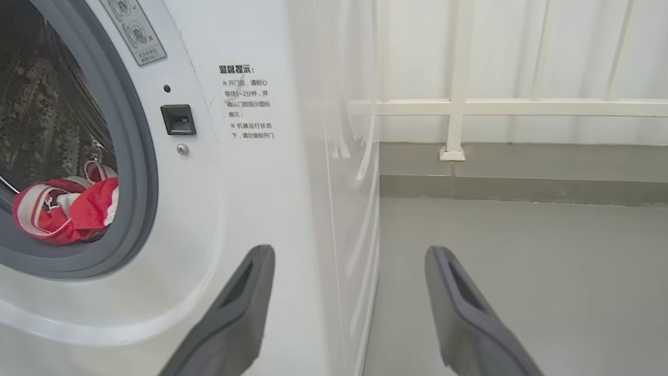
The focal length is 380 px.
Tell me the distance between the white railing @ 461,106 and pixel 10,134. Best guess: 1098 mm.
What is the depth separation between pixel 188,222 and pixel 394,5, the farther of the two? It's 837 mm farther away.
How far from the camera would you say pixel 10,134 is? Roughly 600 mm from the viewpoint.
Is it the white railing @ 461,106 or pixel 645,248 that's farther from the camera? Looks like the white railing @ 461,106.
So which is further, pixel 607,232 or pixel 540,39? Pixel 540,39.
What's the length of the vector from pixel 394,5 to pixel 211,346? Best guess: 1252 mm.
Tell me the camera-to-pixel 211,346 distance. Maybe 72 mm.
